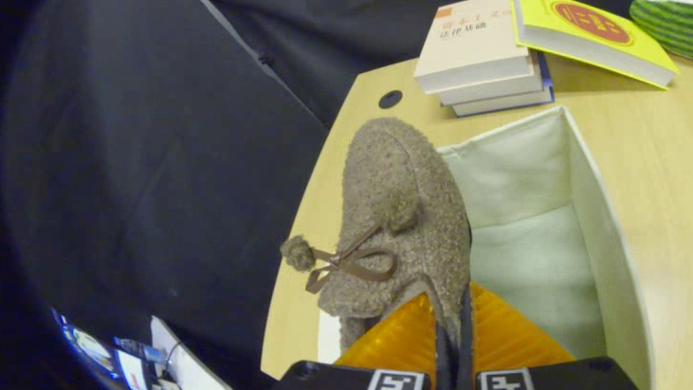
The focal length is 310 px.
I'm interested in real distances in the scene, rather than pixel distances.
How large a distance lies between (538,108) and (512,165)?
0.235m

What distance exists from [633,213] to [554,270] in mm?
124

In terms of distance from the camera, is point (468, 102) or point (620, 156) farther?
point (468, 102)

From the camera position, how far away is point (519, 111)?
0.410 metres

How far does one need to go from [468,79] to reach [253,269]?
801 mm

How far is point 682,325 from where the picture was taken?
14.0cm

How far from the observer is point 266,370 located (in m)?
0.449

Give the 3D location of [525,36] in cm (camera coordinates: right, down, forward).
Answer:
(21.1, -23.3, 29.6)

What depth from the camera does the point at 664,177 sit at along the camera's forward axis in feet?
0.725

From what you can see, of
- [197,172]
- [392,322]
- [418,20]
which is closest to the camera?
[392,322]

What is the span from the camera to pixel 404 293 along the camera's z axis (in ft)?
0.426

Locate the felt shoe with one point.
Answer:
[403,225]

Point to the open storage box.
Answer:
[609,235]

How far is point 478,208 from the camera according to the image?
0.314 meters

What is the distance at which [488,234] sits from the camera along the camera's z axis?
13.39 inches

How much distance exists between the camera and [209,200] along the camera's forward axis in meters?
0.793

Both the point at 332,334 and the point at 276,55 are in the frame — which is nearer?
the point at 332,334

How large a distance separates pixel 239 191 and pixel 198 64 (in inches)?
16.24

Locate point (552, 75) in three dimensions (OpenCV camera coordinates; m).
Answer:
(0.338, -0.238, 0.408)
